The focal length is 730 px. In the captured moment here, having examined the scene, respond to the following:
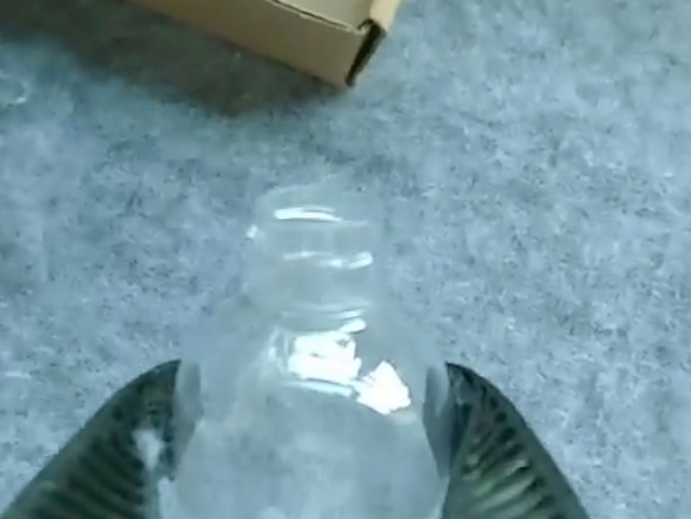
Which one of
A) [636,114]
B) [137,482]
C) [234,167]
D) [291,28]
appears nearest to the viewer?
[137,482]

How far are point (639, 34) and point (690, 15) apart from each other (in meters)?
0.02

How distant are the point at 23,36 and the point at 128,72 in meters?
0.03

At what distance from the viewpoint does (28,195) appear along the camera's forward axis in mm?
197

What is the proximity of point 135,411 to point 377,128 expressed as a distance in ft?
0.42

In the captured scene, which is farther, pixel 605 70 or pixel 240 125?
pixel 605 70

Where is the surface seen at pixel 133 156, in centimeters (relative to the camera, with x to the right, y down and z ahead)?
(-5.9, -2.9, 20.3)

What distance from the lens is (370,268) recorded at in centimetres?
20.6

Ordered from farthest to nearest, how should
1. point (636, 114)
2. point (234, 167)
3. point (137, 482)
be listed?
point (636, 114) → point (234, 167) → point (137, 482)

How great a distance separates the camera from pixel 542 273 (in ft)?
0.72

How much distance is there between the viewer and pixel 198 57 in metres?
0.21

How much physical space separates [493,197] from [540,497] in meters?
0.14

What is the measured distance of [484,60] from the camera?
8.93 inches

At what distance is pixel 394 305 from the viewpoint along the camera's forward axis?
0.21 metres

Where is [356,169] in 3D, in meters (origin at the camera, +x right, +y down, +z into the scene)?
(0.003, -0.026, 0.214)

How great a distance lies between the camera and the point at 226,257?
203 millimetres

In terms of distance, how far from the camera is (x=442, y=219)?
216 mm

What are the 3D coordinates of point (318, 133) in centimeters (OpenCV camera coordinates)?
(-0.8, -3.7, 21.3)

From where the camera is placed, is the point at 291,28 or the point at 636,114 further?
the point at 636,114

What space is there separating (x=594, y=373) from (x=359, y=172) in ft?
0.30

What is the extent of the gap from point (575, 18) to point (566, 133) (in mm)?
39

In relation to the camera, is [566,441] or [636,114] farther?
[636,114]

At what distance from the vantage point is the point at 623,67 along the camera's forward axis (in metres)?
0.23
